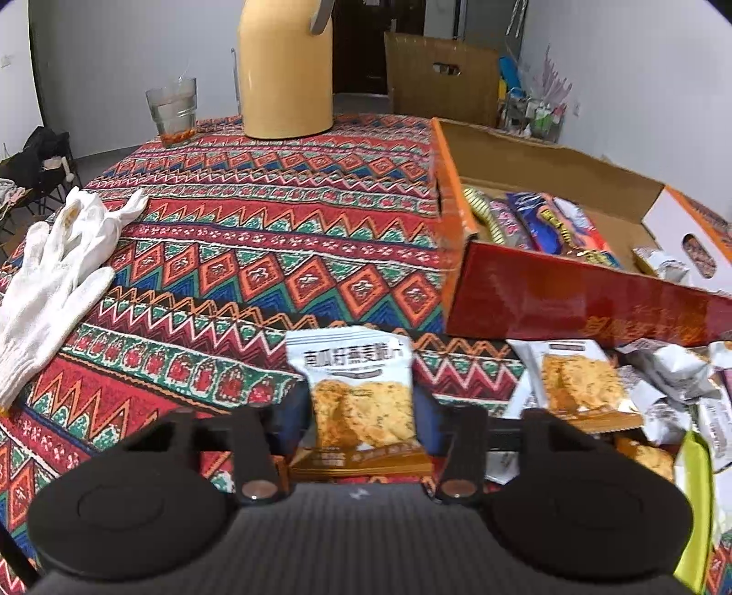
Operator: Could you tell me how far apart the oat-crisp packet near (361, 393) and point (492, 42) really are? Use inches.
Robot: 122.2
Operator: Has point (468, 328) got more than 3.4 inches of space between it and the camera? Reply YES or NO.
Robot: YES.
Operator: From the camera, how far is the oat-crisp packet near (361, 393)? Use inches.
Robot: 5.9
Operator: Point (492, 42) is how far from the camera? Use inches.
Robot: 80.3
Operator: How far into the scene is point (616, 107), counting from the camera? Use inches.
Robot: 39.9
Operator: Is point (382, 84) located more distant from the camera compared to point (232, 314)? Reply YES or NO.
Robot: YES.
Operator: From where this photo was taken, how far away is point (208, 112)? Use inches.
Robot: 90.7
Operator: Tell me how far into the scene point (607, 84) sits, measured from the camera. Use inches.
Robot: 40.9
